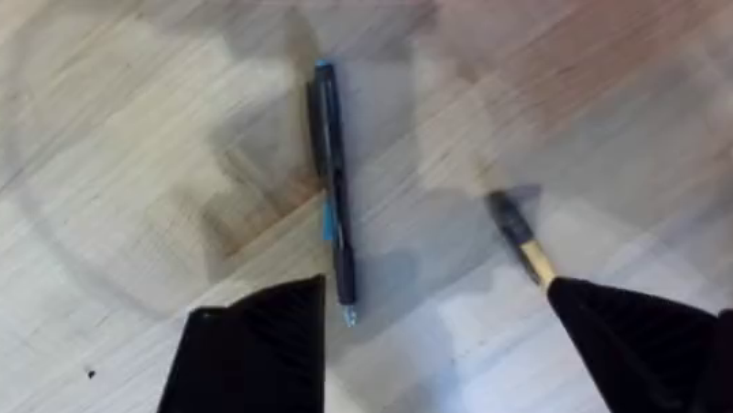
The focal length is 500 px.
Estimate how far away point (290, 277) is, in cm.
28.1
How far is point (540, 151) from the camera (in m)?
0.276
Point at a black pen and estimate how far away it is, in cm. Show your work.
Position in the image: (331, 184)
Endpoints: (319, 62), (342, 307)
Span in pixels = sqrt((342 - 319)^2 + (307 - 62)^2) = 246 px
Physical span ≈ 13.1 cm
Depth = focal length * physical span / span in pixels = 500 * 13.1 / 246 = 26.6 cm
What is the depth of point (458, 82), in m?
0.259
